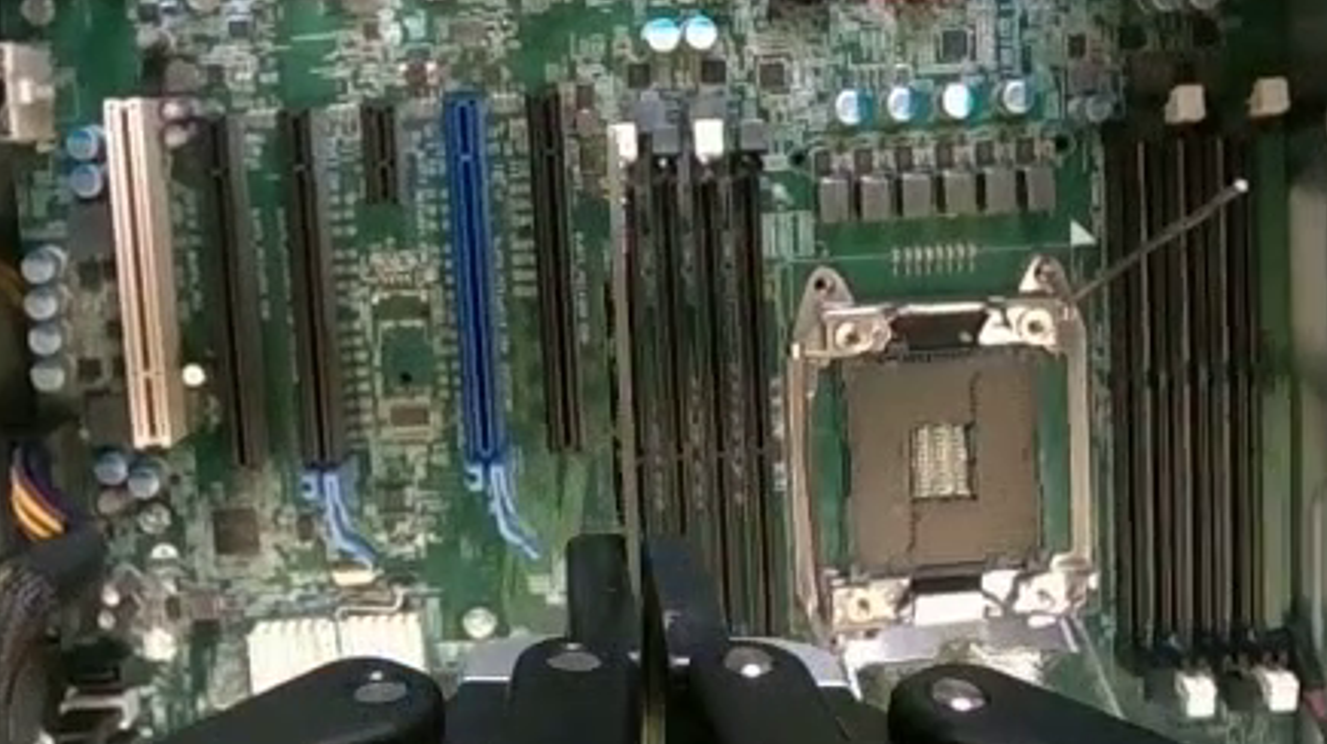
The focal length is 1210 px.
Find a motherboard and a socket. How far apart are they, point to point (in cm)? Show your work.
Motherboard: at (391, 108), depth ~ 29.8 cm
Socket: at (941, 458), depth ~ 30.8 cm
Gap in the image plane ~ 16.5 cm
Depth gap = 30.8 - 29.8 = 1.0 cm
Distance = sqrt(gap in the image plane**2 + depth gap**2) = sqrt(16.5**2 + 1.0**2) = 16.5 cm
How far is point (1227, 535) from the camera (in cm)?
30.9
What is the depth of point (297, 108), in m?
0.304
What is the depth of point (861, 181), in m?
0.300
